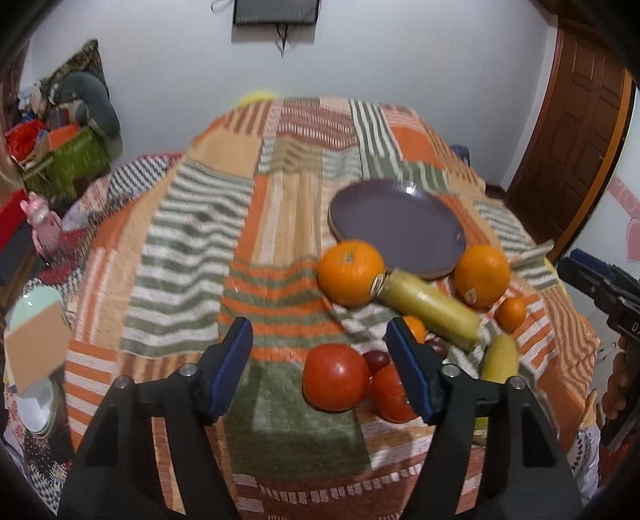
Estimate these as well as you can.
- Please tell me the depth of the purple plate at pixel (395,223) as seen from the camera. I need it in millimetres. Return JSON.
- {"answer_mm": 330}
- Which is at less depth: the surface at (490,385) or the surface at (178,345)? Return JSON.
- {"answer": "surface at (490,385)"}
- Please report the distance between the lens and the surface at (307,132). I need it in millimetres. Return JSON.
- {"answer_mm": 461}
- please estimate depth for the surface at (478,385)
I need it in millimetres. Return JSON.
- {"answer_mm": 66}
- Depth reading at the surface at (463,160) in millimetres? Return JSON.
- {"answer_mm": 1302}
